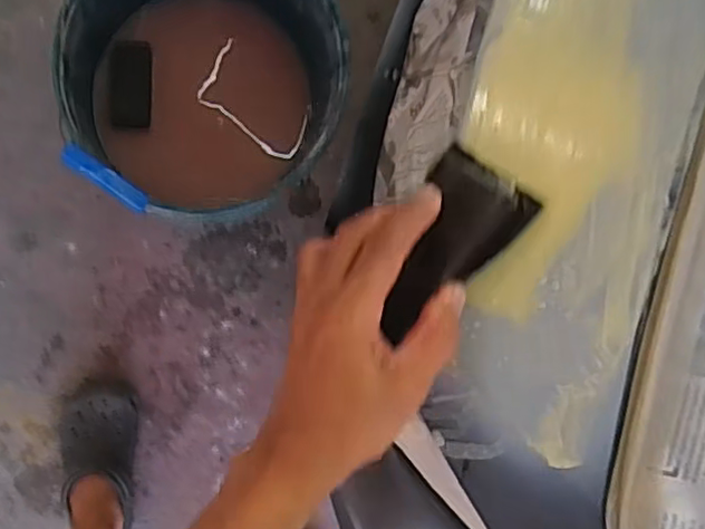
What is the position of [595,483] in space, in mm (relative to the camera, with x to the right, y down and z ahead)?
(123, 114, 365)

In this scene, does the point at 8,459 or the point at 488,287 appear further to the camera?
the point at 8,459

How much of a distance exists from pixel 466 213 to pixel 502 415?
0.374 ft

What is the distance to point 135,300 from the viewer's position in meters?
0.994

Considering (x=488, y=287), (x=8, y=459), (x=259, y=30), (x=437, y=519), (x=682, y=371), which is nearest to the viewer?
(x=682, y=371)

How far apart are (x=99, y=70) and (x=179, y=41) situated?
0.105 metres

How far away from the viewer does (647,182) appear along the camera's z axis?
36.8 cm

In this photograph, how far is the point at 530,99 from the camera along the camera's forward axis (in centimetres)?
39.8

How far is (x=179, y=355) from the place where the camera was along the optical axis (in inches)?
39.46

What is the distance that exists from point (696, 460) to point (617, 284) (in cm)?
9.1

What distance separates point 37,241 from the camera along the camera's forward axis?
969 millimetres

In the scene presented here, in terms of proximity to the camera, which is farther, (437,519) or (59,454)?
(59,454)

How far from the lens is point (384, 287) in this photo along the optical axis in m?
0.355

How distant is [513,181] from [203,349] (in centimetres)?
71.7

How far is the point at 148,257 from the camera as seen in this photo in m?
0.997

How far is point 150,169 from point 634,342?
647mm

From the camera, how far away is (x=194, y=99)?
844mm

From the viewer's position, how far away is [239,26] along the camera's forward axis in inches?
33.12

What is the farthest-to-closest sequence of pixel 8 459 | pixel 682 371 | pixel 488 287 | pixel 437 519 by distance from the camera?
pixel 8 459, pixel 437 519, pixel 488 287, pixel 682 371

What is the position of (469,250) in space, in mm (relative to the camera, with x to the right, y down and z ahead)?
(61, -7, 385)

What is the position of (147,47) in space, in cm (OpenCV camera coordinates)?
(-25.8, -27.1, 82.9)

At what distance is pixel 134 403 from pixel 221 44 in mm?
527
